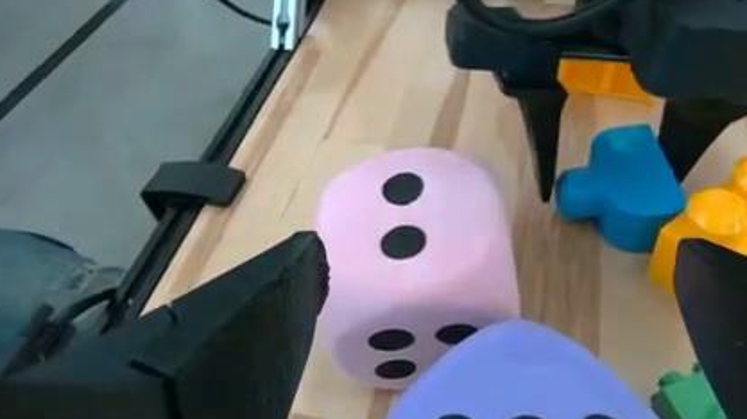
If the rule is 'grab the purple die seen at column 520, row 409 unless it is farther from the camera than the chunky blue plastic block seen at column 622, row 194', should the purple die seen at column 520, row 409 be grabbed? yes
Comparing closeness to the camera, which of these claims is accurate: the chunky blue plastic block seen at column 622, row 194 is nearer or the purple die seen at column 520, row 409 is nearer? the purple die is nearer
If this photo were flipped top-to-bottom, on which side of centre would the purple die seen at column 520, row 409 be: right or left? right
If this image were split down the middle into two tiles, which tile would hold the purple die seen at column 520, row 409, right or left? right
